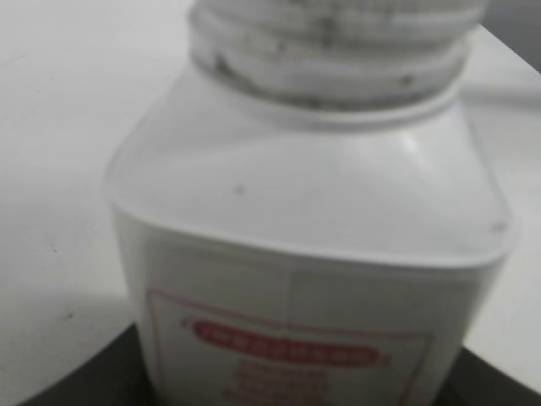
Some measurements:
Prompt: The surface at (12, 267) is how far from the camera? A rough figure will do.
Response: 14 cm

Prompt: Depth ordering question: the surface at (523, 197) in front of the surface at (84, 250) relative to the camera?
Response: No

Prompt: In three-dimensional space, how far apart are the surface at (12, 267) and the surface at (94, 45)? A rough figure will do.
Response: 17 cm

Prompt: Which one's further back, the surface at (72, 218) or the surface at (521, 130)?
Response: The surface at (521, 130)

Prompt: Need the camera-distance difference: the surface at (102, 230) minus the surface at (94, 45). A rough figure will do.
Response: -11 cm

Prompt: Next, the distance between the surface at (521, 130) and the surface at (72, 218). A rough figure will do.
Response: 24 cm

